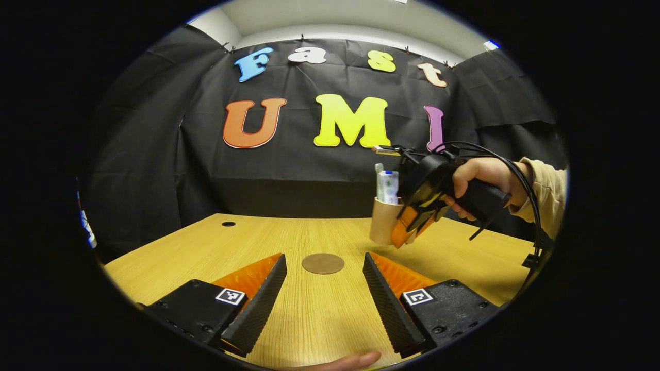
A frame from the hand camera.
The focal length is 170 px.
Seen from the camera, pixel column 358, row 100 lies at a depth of 65 centimetres.
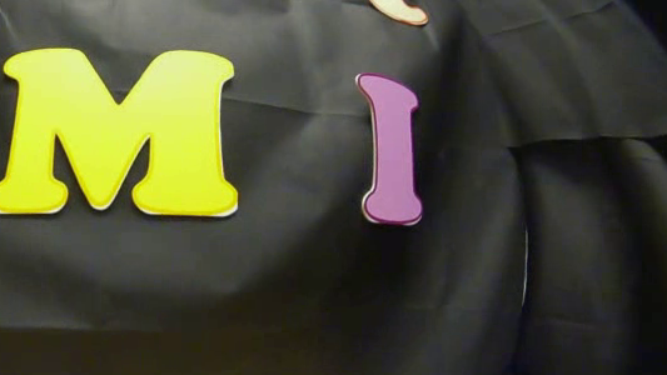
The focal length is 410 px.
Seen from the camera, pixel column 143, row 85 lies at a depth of 51 centimetres.
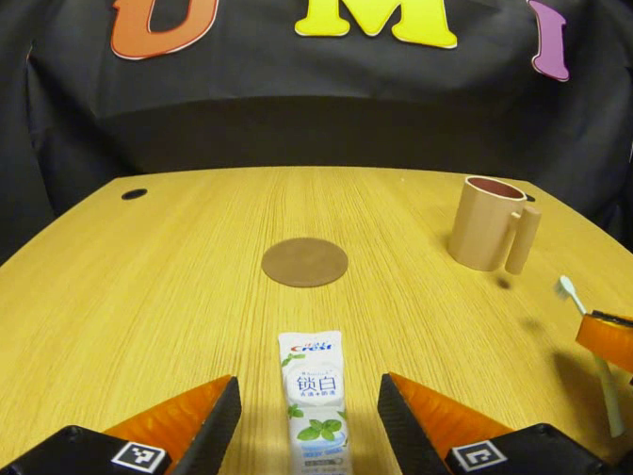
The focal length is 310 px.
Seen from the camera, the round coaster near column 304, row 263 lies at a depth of 31 centimetres.
